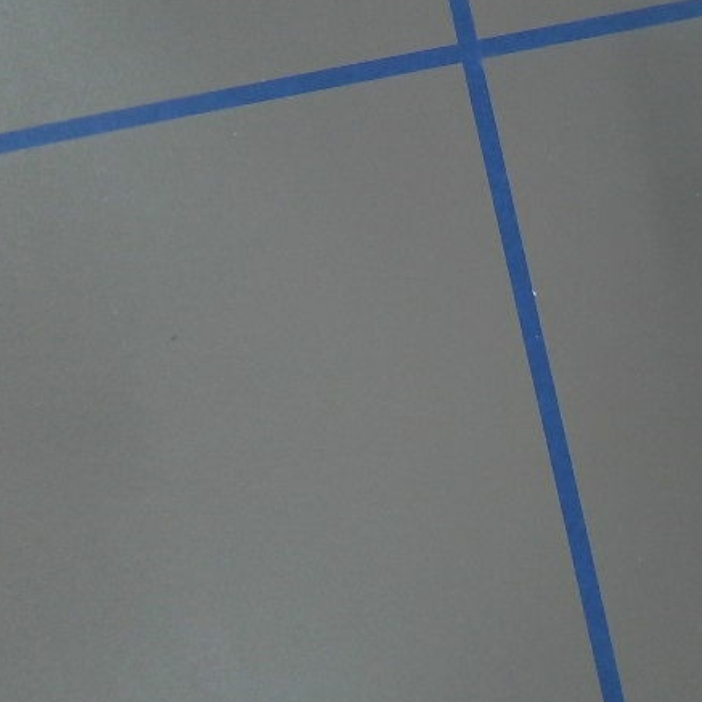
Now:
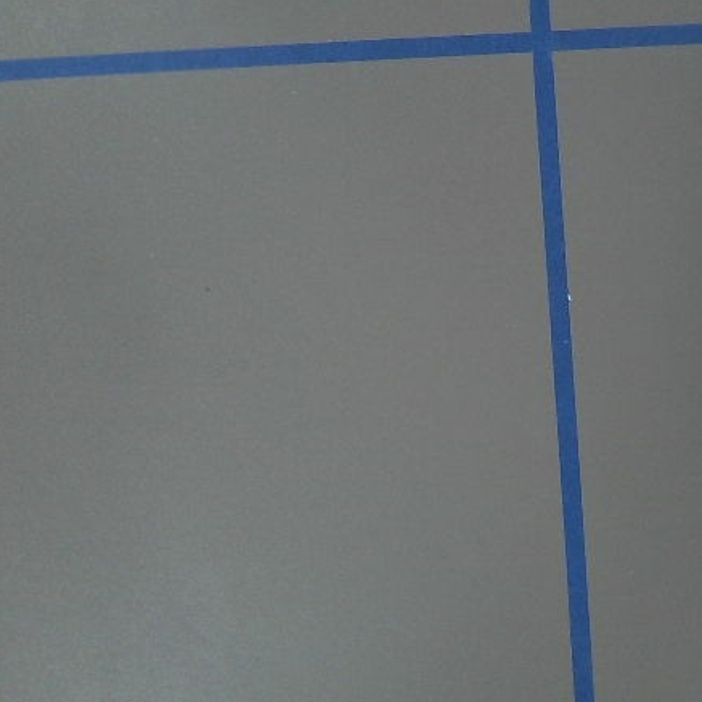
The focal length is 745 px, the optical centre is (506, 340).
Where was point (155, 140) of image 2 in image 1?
[104, 200]
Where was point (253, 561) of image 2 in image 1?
[254, 606]
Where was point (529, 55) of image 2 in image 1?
[459, 66]
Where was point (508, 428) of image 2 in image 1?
[493, 432]
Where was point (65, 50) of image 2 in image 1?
[6, 126]
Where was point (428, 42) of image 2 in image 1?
[359, 67]
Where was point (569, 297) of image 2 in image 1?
[534, 293]
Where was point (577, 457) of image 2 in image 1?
[567, 450]
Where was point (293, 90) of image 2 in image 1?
[234, 132]
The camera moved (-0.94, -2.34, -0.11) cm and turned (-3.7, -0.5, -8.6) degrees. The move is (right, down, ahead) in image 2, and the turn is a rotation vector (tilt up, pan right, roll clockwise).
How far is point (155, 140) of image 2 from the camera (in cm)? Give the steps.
Same point in image 1: (104, 200)
Lens distortion: small
Without the rotation = (104, 200) rotated by (3.7, 0.5, 8.6) degrees = (135, 91)
Shift in y = 91 - 140 = -49 px
Pixels from centre = 91 - 340 = -249 px
Depth = (focal length * move down - pixels from centre * move ahead) / shift = (745 * (-2.34) - (-249) * (-0.11)) / (-49) = (-1743.3 - 27.39) / (-49) = -1770.69 / (-49) = 36.1 cm
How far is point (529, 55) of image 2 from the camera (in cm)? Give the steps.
Same point in image 1: (459, 66)
Lens distortion: small
Without the rotation = (459, 66) rotated by (3.7, 0.5, 8.6) degrees = (511, 7)
Shift in y = 7 - 55 = -48 px
Pixels from centre = 7 - 340 = -333 px
Depth = (focal length * move down - pixels from centre * move ahead) / shift = (745 * (-2.34) - (-333) * (-0.11)) / (-48) = (-1743.3 - 36.63) / (-48) = -1779.93 / (-48) = 37.1 cm
